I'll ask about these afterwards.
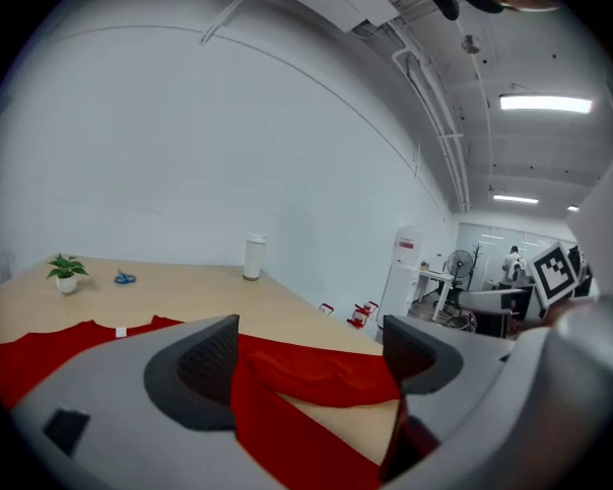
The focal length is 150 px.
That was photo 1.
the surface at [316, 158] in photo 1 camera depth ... 3.1 ft
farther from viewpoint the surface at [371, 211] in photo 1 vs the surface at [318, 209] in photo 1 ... the surface at [371, 211] in photo 1
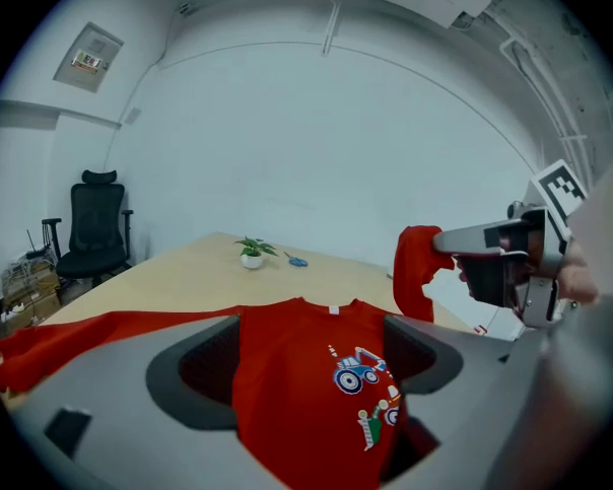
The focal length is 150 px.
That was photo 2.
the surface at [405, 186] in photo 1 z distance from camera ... 5.4 ft
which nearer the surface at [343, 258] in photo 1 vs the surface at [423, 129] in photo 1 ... the surface at [343, 258] in photo 1
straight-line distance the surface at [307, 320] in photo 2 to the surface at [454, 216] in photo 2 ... 3.7 ft
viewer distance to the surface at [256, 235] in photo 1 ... 2.0 ft
